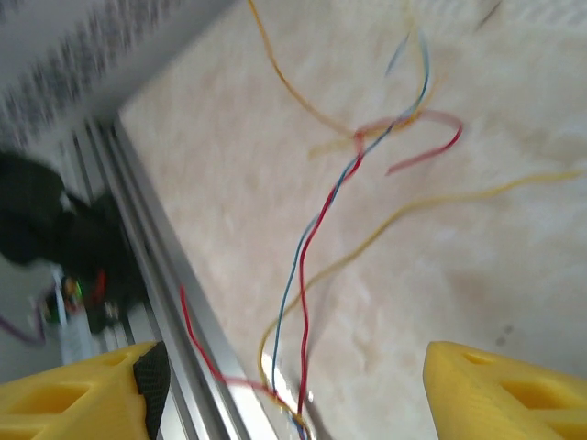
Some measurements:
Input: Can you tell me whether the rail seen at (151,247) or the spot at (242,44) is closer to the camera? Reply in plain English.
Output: The rail seen at (151,247) is closer to the camera.
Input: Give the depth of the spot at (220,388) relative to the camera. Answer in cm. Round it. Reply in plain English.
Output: Looks like 28 centimeters.
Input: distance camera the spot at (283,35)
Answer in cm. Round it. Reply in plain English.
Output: 46 centimeters, roughly.
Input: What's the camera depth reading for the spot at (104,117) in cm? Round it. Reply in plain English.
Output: I'd say 63 centimeters.
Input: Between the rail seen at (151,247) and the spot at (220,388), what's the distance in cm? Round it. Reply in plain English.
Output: My estimate is 18 centimeters.
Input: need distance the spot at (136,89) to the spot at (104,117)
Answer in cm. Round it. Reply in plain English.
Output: That's roughly 8 centimeters.
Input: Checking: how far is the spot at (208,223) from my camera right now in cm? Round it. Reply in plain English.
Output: I'd say 37 centimeters.
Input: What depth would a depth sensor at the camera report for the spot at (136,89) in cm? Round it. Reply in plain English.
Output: 63 centimeters from the camera.
